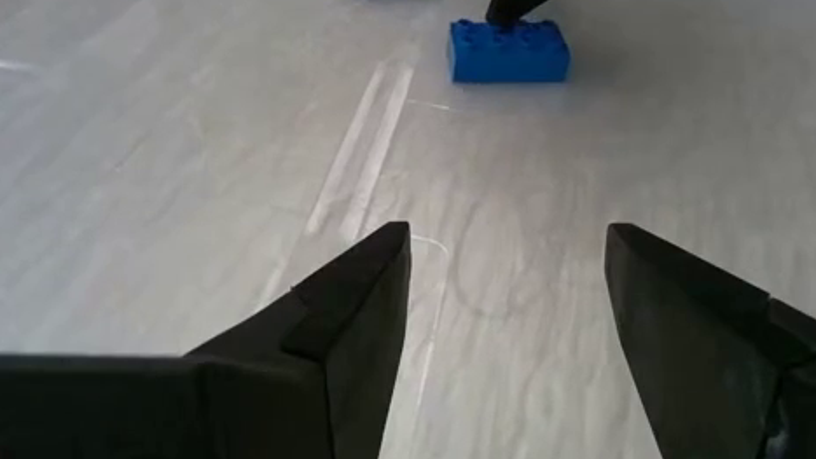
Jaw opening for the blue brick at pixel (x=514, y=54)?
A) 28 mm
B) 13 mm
A) 28 mm
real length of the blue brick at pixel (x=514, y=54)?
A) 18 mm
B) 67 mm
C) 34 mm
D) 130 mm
B) 67 mm
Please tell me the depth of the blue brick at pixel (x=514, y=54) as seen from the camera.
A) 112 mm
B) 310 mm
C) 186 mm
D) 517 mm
B) 310 mm
